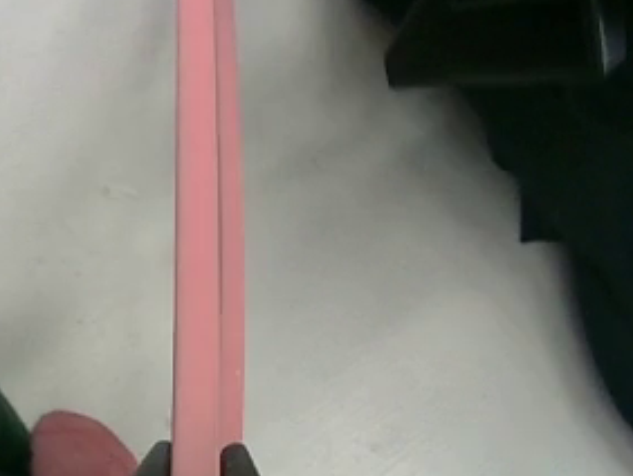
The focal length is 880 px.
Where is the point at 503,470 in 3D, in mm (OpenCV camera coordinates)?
(86, 107, 401)

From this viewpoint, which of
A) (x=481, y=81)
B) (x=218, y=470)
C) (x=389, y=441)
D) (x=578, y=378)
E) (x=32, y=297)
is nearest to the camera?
(x=218, y=470)

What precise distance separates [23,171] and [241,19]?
0.134 metres

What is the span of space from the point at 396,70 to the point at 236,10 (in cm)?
16.5

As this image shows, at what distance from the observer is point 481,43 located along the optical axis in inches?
10.65

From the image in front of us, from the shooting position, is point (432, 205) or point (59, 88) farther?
point (432, 205)

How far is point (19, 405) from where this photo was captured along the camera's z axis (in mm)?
337

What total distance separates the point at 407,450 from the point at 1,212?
20.5 centimetres

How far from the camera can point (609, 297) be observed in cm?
42.9

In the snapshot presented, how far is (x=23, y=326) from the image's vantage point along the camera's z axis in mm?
349

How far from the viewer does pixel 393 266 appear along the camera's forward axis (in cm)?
41.9

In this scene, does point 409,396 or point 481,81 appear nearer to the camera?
point 481,81

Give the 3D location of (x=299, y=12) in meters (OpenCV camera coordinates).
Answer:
(-0.009, -0.110, 0.452)

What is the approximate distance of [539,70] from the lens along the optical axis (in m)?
0.257

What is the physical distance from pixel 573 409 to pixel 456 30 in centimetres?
22.3

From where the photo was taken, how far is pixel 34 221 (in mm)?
368

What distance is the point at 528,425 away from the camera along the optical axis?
0.414 meters

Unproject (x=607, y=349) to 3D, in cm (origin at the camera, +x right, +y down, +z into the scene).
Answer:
(13.7, 5.4, 42.4)

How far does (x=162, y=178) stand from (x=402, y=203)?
0.385ft

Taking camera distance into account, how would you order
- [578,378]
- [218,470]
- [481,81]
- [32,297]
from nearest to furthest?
[218,470] → [481,81] → [32,297] → [578,378]

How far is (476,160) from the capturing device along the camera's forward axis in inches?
18.01

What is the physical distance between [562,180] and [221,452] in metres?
0.342

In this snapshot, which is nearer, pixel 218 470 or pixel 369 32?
pixel 218 470
